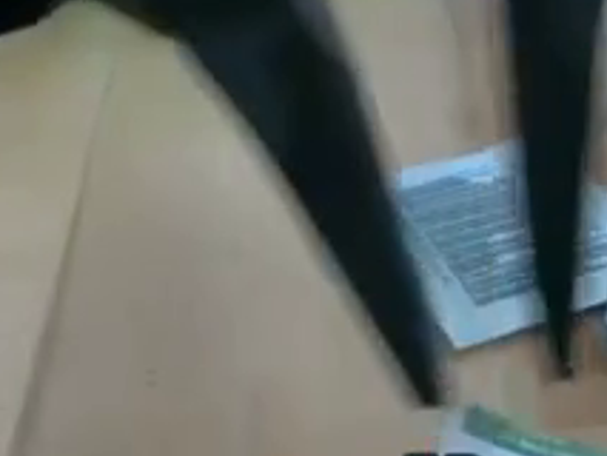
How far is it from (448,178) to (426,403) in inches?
3.79

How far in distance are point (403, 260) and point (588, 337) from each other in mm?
69

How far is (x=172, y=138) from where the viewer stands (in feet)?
0.803

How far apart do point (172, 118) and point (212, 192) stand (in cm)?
3.6

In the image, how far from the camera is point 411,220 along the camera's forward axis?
0.207 meters

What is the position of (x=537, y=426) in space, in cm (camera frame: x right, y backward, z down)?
(4.2, -16.0, 3.5)

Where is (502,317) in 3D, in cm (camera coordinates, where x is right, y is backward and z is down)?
(4.0, -18.1, 1.8)

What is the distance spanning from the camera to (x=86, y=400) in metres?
0.176

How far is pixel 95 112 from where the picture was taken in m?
0.259

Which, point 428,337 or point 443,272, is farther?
point 443,272

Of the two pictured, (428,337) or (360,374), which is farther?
(360,374)

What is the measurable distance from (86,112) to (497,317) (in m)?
0.133

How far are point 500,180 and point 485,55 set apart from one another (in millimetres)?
61

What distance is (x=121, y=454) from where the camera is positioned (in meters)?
0.165

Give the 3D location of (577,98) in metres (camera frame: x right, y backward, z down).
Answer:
(0.035, -0.117, -0.016)

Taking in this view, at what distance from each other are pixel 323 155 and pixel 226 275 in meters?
0.086

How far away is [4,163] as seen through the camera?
0.242 metres

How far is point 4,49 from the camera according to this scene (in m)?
0.292

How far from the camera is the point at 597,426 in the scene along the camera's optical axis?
0.520 feet

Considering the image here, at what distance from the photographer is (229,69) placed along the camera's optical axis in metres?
0.117

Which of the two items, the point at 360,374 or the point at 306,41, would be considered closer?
the point at 306,41
